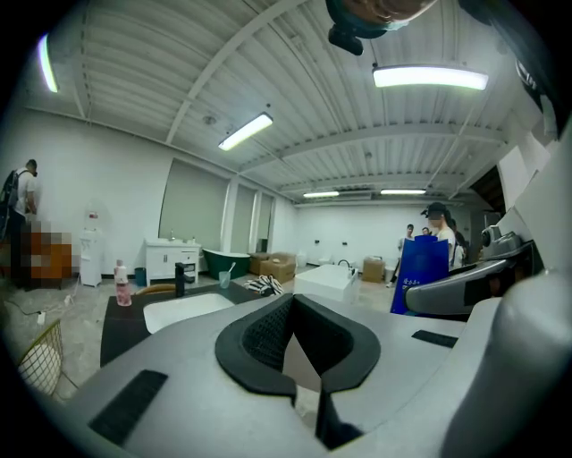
is the surface at (172, 207) nearer to camera compared to the surface at (221, 119)
Return a boolean.
False
What is the distance between the camera and the surface at (265, 266)? Measure in m. Round it.
3.1 meters
Along the viewing direction, how far away is the surface at (231, 183)? Measure in m. Round it.
3.5 meters
Estimate how far from the lens the surface at (391, 259) is. Measure in m. Round it.
3.5 meters
Depth to the surface at (229, 168), please. Measure in m. Round it.
3.1 meters
